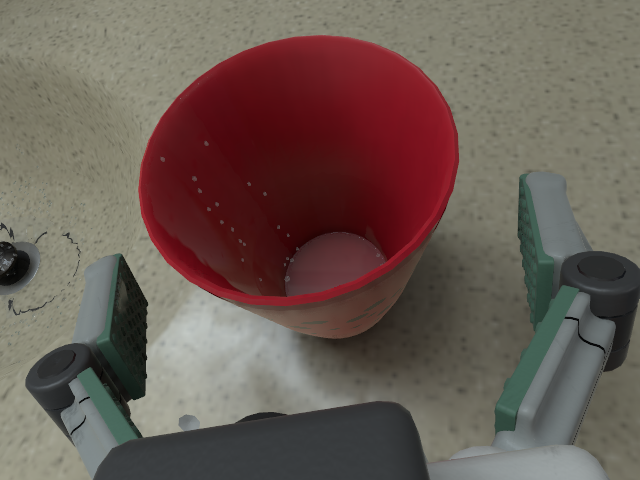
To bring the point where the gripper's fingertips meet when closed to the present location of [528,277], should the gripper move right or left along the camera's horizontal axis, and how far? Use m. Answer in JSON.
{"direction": "right", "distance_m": 0.058}

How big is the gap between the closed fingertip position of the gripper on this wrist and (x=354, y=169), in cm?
6.1

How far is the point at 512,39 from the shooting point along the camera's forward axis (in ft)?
0.979

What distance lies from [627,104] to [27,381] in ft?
1.052

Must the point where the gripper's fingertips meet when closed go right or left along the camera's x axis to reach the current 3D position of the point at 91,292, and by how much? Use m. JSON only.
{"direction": "left", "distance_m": 0.072}

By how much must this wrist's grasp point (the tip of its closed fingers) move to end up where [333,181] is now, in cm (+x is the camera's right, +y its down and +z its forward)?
(0.7, -3.0, 6.0)

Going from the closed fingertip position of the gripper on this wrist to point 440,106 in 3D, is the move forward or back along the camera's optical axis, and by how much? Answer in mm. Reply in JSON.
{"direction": "back", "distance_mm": 24}

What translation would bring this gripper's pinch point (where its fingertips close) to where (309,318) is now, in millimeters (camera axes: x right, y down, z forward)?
(-3, 23, -22)

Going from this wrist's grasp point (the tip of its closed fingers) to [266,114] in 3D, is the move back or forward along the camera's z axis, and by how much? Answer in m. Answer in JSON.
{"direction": "forward", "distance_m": 0.021}

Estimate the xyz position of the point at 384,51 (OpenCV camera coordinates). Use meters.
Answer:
(0.022, -0.063, 0.147)

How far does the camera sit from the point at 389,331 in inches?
8.93

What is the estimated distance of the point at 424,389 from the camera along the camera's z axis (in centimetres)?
21.2

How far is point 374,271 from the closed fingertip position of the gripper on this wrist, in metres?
0.047

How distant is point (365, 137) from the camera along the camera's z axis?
0.186 meters

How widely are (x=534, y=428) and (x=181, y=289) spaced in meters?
0.218

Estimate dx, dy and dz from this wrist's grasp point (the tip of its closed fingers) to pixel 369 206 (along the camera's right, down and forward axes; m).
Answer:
(0.025, -0.018, 0.064)

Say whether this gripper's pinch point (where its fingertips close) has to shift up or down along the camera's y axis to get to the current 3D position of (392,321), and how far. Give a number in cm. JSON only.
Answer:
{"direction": "down", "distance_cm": 4.1}

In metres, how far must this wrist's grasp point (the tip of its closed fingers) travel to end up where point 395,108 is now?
0.056

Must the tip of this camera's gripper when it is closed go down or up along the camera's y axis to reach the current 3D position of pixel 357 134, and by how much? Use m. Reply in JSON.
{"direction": "up", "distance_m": 0.046}

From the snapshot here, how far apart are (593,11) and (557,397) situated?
317mm
